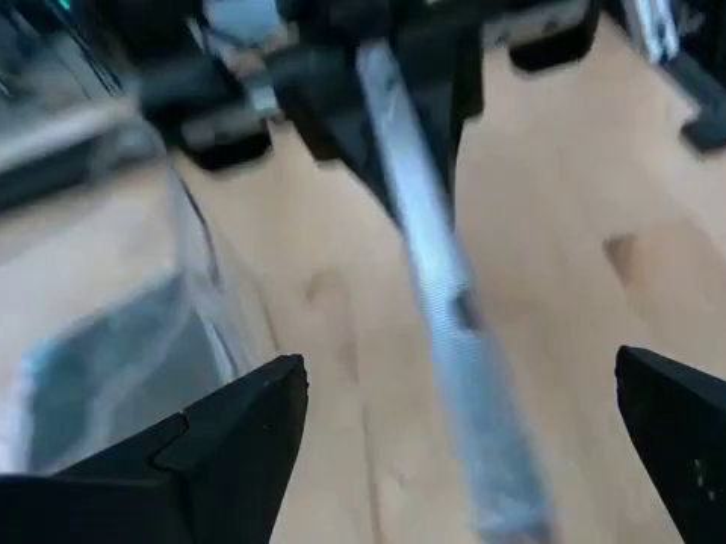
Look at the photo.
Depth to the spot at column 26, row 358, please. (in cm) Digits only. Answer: 37.5
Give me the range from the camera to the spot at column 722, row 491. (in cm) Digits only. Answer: 6.9
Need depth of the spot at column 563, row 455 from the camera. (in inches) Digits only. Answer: 7.6
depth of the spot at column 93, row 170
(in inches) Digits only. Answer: 19.7
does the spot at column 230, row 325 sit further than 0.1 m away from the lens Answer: yes
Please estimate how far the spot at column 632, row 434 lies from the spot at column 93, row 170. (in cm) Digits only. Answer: 53.1
